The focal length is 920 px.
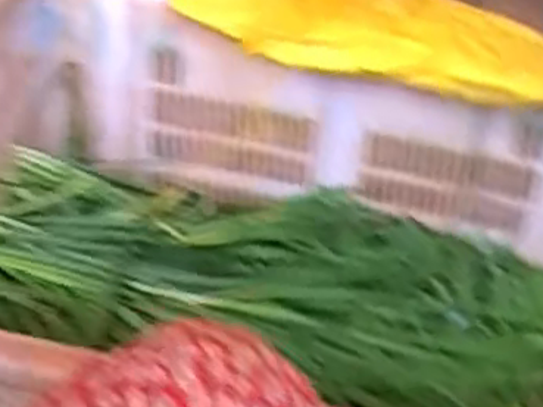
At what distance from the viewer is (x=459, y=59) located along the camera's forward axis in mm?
785

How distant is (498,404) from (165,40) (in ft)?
1.515

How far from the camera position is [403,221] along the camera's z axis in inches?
37.52

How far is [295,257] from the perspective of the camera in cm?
81.5

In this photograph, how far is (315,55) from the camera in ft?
2.716

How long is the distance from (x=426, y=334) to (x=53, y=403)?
40.3 centimetres

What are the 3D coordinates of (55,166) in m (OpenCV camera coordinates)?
(-0.206, -0.036, 0.903)

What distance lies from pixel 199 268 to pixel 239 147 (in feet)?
0.570

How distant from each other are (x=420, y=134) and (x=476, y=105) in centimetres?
6.9

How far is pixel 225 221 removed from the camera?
2.673ft

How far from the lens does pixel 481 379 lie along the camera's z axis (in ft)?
2.336

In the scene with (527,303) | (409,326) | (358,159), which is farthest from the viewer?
(358,159)

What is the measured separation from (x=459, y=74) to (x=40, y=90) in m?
0.429

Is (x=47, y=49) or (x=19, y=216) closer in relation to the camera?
(x=19, y=216)

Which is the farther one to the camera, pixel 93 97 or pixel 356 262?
pixel 93 97

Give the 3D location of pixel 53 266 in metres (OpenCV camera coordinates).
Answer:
(-0.177, 0.051, 0.774)

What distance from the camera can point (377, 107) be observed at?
0.863 meters

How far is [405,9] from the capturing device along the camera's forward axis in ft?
2.676

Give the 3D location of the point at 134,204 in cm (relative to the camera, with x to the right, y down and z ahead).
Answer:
(-12.7, 0.1, 87.3)

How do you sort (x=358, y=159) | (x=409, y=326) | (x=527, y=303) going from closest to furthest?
(x=409, y=326), (x=527, y=303), (x=358, y=159)

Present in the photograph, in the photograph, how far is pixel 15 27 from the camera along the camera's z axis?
0.900 metres

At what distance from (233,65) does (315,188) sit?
6.38 inches

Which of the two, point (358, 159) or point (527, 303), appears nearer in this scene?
point (527, 303)
